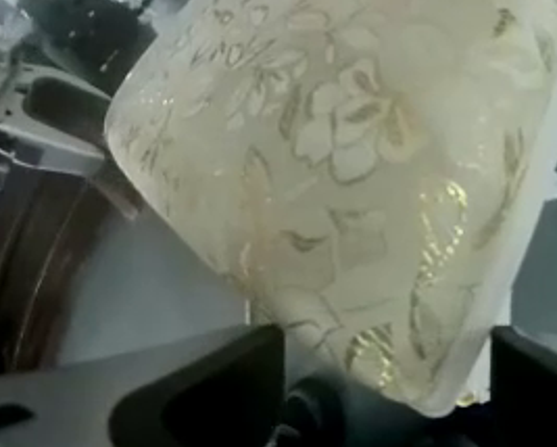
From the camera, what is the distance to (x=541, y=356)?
53 mm

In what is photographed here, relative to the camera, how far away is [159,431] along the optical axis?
0.170 ft

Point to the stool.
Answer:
(374, 143)

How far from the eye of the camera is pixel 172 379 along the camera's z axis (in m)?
0.067

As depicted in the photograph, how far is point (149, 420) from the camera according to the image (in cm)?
5.4

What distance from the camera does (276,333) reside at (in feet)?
0.300
